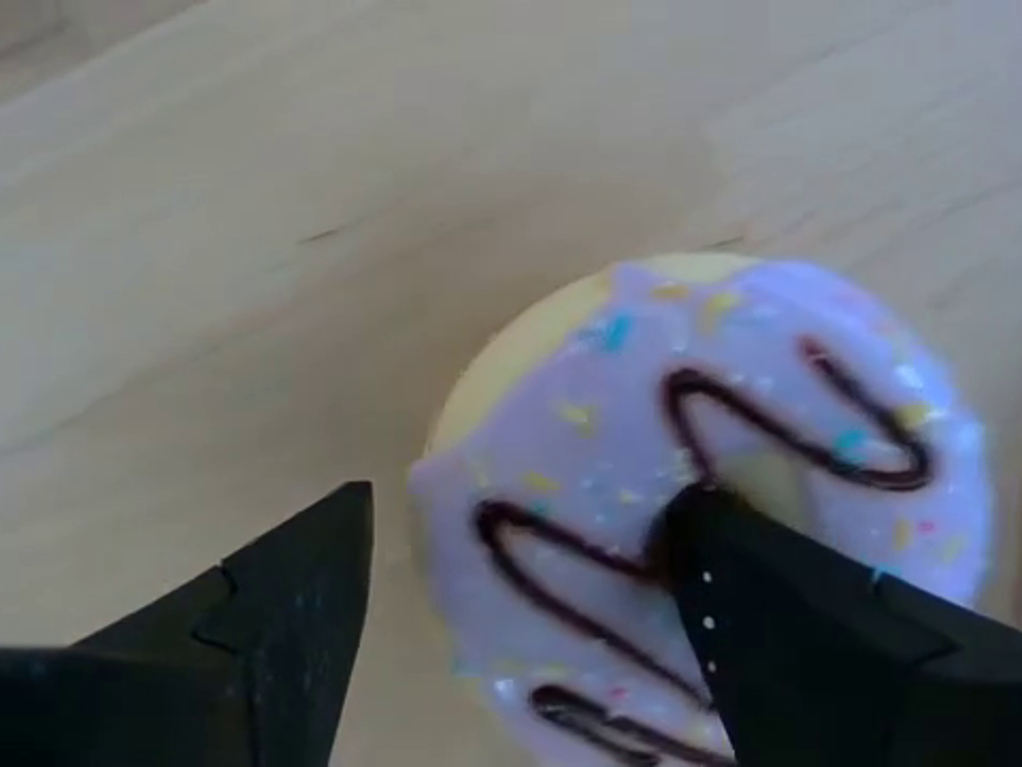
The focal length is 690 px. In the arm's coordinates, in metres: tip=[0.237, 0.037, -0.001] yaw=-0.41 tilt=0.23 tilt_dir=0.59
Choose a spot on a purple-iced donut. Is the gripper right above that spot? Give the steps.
Purple-iced donut: at (578, 452)
Spot straight below the gripper: (498, 511)
Error right in the image ≈ 0.006 m
Error up in the image ≈ 0.014 m
Image right, in the arm's axes = (cos(yaw), sin(yaw)) = (cos(-0.41), sin(-0.41)) = (0.917, -0.399)
Image up, in the arm's axes = (-sin(yaw), cos(yaw)) = (0.399, 0.917)
Move = error right × image right + error up × image up = 0.006 × (0.917, -0.399) + 0.014 × (0.399, 0.917) = (0.011, 0.010) m
New position = tip + move = (0.237, 0.037) + (0.011, 0.010) = (0.248, 0.047) m
Length of the move = √(0.011² + 0.010²) = 0.015 m
Lined up (within 0.02 m)? 0.015 < 0.02, so yes
